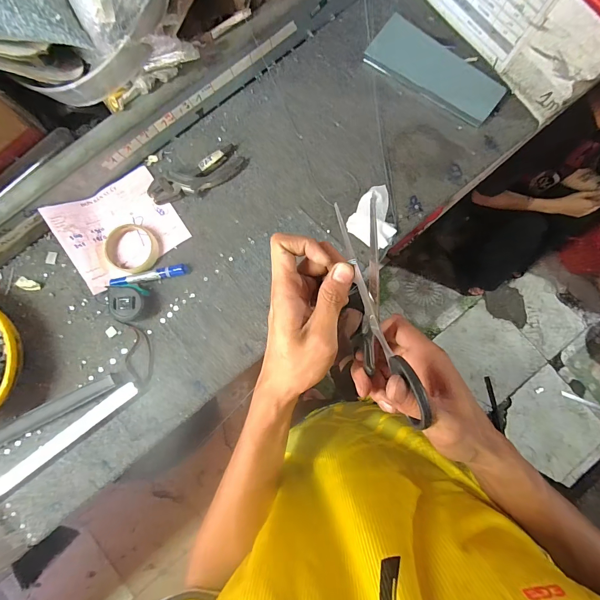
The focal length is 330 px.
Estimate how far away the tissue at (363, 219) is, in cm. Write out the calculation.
Edges: (382, 184), (382, 249)
Real size across the view ≈ 11.6 cm
Apparent size = 249 − 184 = 65 px
Depth = focal length × real size ÷ apparent size = 330 × 11.6 ÷ 65 = 58.9 cm
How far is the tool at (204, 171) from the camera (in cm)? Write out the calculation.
Edges: (147, 193), (247, 158)
Real size across the view ≈ 19.4 cm
Apparent size = √((247 − 147)² + (193 − 158)²) = 106 px
Depth = focal length × real size ÷ apparent size = 330 × 19.4 ÷ 106 = 60.4 cm
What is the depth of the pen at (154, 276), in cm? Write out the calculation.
Edges: (108, 284), (189, 268)
Real size across the view ≈ 14.7 cm
Apparent size = √((189 − 108)² + (284 − 268)²) = 83 px
Depth = focal length × real size ÷ apparent size = 330 × 14.7 ÷ 83 = 58.4 cm
